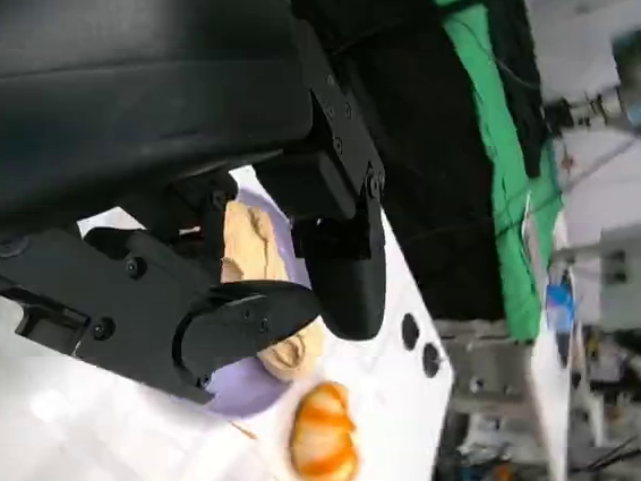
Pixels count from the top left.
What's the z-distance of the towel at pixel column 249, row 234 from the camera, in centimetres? The depth is 36.7 centimetres.
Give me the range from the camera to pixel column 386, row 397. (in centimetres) Estimated at 57.2 centimetres.
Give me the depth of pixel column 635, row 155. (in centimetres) It's 155.3 centimetres away.
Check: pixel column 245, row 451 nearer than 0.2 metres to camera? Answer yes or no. no
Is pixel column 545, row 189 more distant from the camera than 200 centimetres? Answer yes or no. no
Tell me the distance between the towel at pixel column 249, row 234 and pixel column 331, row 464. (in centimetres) Roughly 22.4 centimetres in a straight line.
